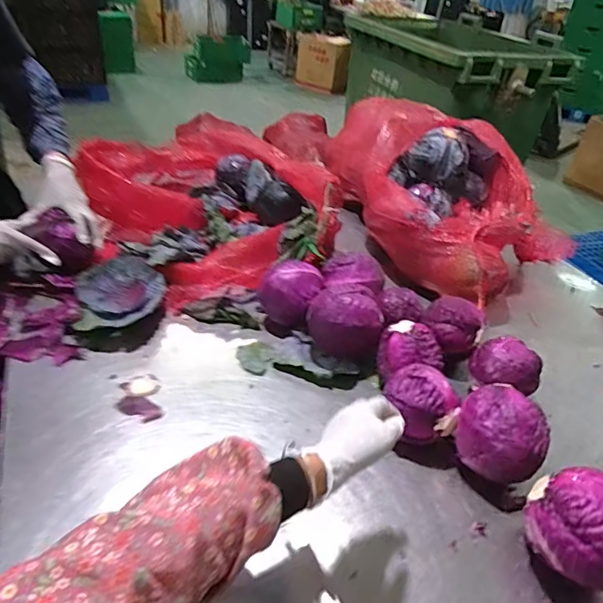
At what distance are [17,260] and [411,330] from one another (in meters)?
0.806

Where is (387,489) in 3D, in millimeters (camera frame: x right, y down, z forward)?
(120, 262, 679)

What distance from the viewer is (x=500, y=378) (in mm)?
768

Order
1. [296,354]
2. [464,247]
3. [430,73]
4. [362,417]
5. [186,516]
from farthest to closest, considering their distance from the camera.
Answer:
[430,73]
[464,247]
[296,354]
[362,417]
[186,516]

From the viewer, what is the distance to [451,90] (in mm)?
2145

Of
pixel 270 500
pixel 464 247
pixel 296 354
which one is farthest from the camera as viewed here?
pixel 464 247

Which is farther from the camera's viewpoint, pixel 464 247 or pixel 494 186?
pixel 494 186

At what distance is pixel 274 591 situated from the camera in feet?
1.492

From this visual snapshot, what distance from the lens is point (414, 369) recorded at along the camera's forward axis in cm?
73.3

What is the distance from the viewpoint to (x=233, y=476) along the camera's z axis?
0.405 meters

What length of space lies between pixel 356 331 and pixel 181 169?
0.838 m

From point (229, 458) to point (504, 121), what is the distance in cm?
232.9

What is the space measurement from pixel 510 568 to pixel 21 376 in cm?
76.5

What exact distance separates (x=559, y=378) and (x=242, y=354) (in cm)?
59.0

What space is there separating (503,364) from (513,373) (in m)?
0.019

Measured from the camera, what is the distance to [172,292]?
37.67 inches

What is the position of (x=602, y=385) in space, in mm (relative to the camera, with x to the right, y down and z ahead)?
(555, 156, 897)

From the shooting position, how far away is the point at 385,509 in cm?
65.4

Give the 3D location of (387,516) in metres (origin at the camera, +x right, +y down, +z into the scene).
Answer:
(0.114, 0.286, 0.648)

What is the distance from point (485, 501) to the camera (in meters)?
0.682

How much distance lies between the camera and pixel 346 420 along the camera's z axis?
1.627ft

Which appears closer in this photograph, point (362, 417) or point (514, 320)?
point (362, 417)

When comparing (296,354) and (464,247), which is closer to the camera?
(296,354)
